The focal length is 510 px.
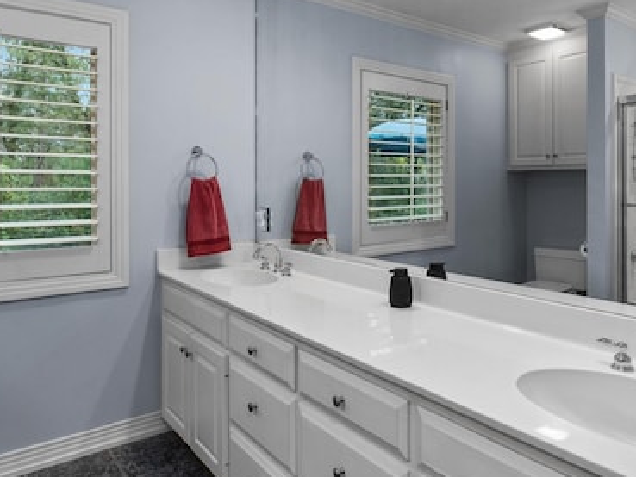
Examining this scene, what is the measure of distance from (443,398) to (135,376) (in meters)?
1.92

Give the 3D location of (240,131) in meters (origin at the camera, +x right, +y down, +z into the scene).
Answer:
(-0.43, -0.59, 2.78)

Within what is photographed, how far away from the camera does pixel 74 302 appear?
2.39 m

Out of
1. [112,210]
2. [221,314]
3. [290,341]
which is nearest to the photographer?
[290,341]

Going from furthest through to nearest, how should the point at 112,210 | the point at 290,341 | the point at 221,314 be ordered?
the point at 112,210 > the point at 221,314 > the point at 290,341

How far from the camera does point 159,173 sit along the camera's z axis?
2.54 metres

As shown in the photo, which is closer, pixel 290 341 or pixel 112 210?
pixel 290 341

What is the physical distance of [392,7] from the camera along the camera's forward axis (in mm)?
2035

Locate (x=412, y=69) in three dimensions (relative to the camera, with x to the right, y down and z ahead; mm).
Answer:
(377, -673, 1980)

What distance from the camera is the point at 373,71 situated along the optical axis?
2166 mm

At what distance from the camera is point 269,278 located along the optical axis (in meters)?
2.57

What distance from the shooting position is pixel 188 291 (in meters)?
2.28

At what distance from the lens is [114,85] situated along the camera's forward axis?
2.37 metres

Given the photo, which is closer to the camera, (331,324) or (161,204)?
(331,324)

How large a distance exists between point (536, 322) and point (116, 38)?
216 cm

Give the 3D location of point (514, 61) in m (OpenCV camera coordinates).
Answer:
(0.62, -0.56, 1.56)

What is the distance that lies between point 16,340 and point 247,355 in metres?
1.14

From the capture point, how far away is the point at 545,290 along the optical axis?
158 cm

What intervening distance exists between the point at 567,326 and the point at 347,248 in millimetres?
1101

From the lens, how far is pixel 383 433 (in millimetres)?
1271

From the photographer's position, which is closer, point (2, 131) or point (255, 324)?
point (255, 324)

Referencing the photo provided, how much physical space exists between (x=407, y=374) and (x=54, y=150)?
1.86 meters

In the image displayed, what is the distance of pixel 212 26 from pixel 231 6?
17 cm
